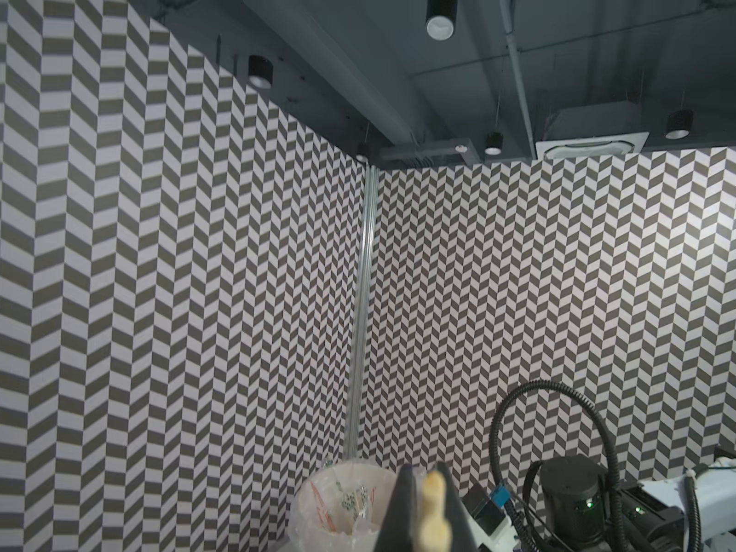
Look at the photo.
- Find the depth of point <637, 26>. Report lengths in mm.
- 1810 mm
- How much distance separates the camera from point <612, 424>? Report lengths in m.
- 0.582 m
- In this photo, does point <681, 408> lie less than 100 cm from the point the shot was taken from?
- Yes
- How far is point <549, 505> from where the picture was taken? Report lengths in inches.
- 10.9 in
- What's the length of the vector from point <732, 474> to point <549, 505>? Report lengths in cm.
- 26.7 cm
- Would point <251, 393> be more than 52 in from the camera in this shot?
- No
